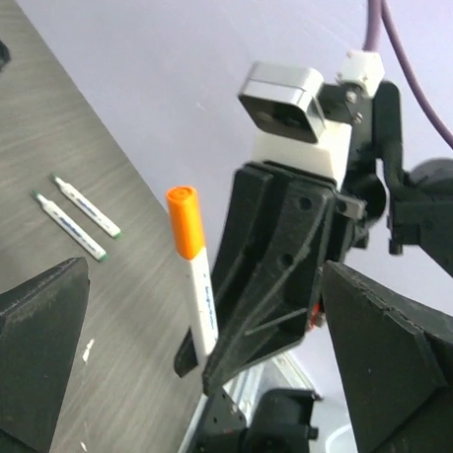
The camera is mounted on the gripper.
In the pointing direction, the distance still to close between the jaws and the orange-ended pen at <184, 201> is 3.1 centimetres.
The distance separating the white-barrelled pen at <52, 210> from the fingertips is 37.1 centimetres.
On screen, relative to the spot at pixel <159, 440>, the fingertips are higher.
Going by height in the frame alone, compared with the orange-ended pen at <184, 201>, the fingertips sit lower.
